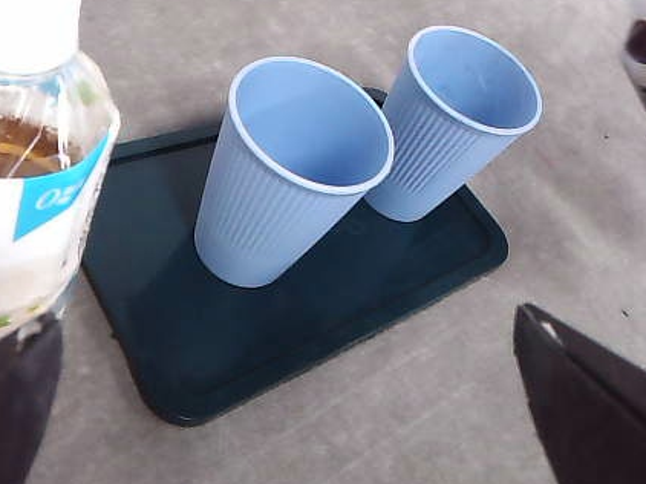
Holding the gripper in place, would the tray seen at column 208, row 343 need a rightward shift to come in line with it?

yes

If the goal is to widen the gap to the tray seen at column 208, row 343, should the gripper travel up or down in the image?

up

